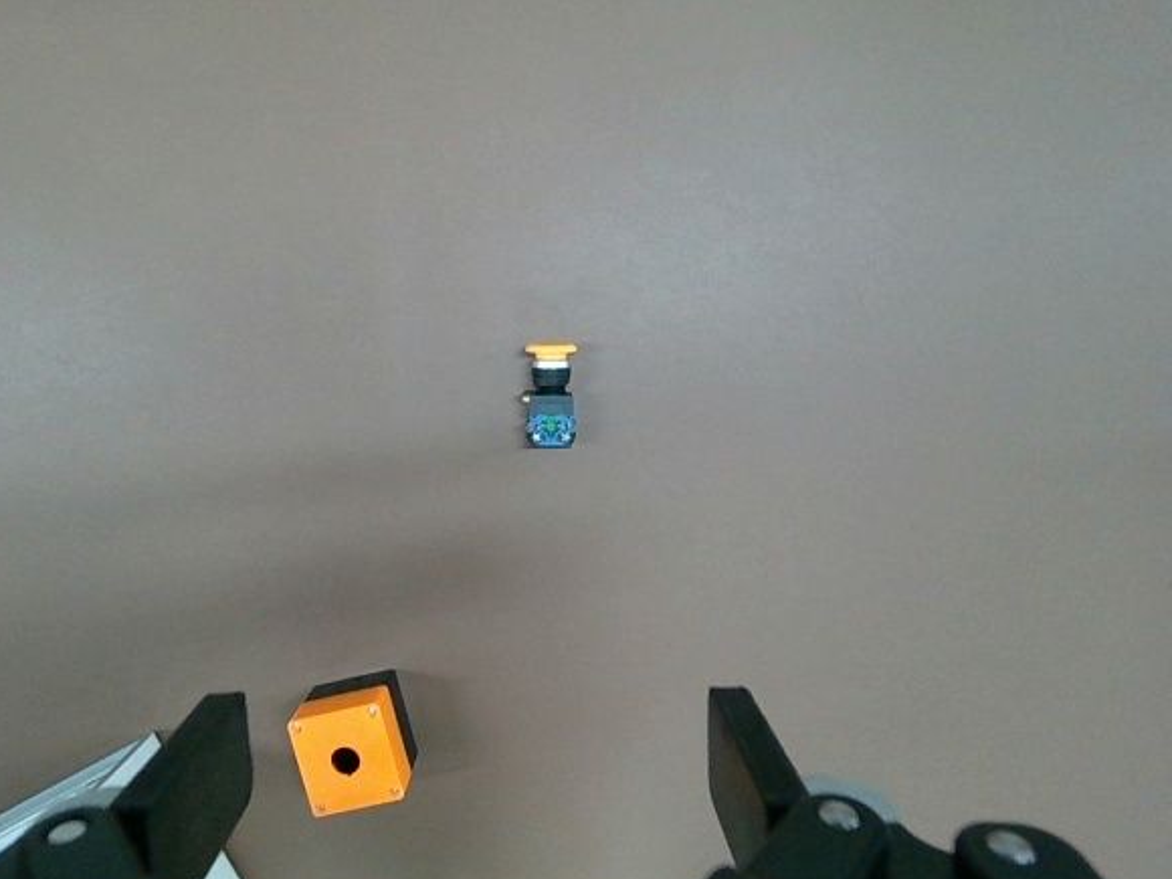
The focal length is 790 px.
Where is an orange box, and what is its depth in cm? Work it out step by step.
Pixel: (354, 744)
Edges: (337, 683), (366, 807)
Apparent size = sqrt((366 - 337)^2 + (807 - 683)^2) = 127 px
Real size ≈ 9.4 cm
Depth = focal length * real size / apparent size = 790 * 9.4 / 127 = 58.5 cm
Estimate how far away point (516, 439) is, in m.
0.611
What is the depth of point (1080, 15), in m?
0.561
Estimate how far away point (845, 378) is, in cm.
59.6
